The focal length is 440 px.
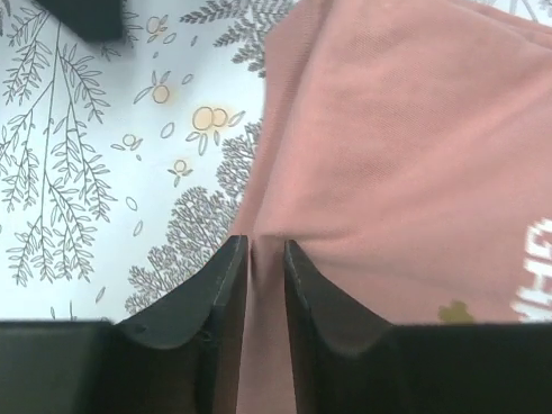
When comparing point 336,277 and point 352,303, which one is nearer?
point 352,303

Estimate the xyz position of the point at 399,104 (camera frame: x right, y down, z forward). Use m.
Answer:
(0.045, -0.037, 0.160)

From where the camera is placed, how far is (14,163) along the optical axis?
21.4cm

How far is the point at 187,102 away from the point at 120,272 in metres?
0.086

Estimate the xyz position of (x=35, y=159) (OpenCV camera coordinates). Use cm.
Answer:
(-11.9, -2.4, 21.3)

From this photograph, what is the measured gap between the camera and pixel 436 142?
0.525ft

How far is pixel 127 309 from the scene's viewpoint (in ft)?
0.680

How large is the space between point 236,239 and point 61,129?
0.125m

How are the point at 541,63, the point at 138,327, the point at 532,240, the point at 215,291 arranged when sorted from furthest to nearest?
the point at 541,63 > the point at 532,240 > the point at 215,291 > the point at 138,327

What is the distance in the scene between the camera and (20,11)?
8.42 inches

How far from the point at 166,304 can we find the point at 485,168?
118 millimetres

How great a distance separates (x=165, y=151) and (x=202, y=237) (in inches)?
1.74

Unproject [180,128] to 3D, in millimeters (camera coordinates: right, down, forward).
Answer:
(-45, -37, 204)

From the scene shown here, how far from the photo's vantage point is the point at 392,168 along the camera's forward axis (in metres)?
0.158

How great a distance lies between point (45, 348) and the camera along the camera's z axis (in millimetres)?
32

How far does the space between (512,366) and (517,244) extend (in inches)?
4.83

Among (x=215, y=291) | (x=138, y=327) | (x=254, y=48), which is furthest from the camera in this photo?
(x=254, y=48)

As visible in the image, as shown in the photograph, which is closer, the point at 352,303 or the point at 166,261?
the point at 352,303

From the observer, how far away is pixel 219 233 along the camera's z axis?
202mm

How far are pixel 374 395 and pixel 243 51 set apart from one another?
18.4 cm

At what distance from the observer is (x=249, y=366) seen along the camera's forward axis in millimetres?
168

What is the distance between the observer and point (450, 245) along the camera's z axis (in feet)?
0.474

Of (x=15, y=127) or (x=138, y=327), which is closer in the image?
(x=138, y=327)
